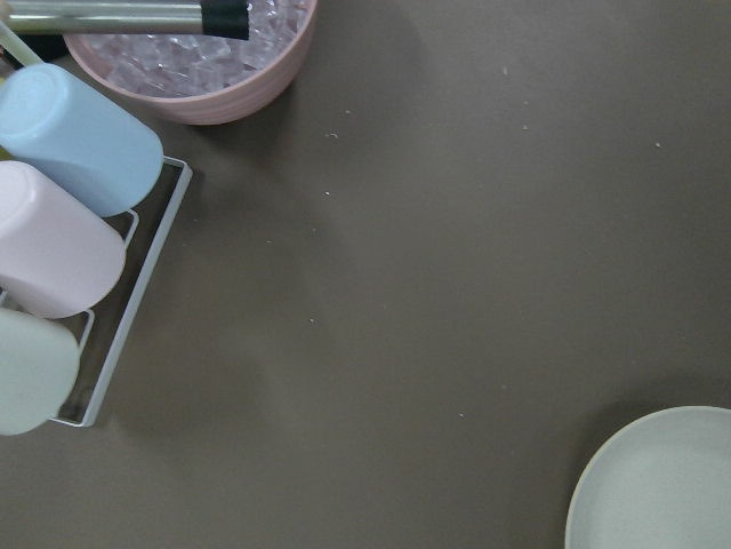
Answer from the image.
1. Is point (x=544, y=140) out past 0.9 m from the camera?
nope
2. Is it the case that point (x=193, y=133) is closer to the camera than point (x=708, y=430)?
nope
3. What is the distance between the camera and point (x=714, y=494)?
0.386 m
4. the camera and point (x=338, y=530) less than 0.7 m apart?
yep
